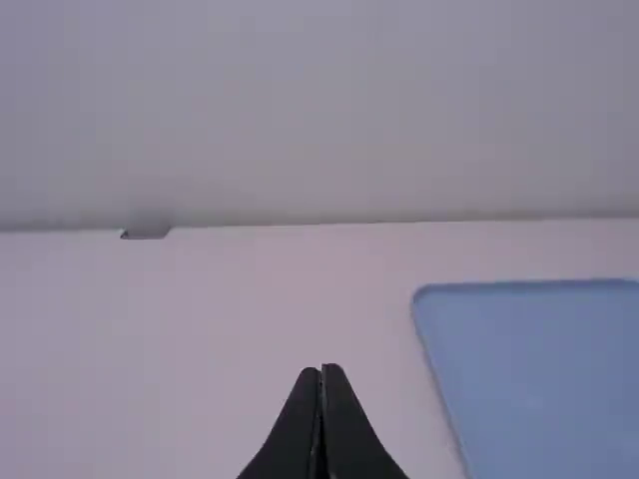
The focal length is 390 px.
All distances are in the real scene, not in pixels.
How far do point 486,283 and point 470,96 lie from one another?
0.262 m

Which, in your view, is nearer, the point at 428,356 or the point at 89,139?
the point at 428,356

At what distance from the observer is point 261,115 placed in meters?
0.531

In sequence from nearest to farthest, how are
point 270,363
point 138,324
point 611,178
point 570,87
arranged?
point 270,363 < point 138,324 < point 570,87 < point 611,178

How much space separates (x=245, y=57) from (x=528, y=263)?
1.453 feet

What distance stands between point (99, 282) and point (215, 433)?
263mm

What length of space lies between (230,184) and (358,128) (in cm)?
20.3

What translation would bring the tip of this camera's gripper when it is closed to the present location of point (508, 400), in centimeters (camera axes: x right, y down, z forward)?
(15.2, 9.2, 22.0)

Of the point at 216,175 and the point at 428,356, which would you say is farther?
the point at 216,175

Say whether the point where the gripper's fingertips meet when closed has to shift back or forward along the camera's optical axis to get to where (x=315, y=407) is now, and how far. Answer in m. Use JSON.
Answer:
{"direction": "back", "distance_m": 0.024}

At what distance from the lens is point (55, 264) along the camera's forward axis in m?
0.490

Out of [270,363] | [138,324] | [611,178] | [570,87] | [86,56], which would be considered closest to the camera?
[270,363]

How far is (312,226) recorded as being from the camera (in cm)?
57.9

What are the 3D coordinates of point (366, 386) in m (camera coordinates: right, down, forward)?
(0.039, 0.121, 0.332)

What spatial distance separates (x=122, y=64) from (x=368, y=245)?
1.292 ft

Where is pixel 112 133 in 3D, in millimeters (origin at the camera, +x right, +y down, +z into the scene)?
(-287, -153, 535)

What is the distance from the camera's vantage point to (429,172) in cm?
58.1

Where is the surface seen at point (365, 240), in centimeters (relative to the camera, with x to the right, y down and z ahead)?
(6.2, -0.5, 54.0)

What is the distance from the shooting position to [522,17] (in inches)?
19.03

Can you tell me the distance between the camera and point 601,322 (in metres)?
0.393

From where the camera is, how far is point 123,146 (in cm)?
54.5

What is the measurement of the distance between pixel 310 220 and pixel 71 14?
1.303 feet

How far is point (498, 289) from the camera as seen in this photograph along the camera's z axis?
0.439 m

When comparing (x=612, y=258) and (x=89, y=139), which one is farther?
(x=89, y=139)

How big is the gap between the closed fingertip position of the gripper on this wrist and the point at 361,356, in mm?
276

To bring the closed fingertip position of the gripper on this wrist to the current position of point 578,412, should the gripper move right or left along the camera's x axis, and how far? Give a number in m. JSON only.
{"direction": "right", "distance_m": 0.202}

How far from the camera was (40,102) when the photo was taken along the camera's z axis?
51.1 cm
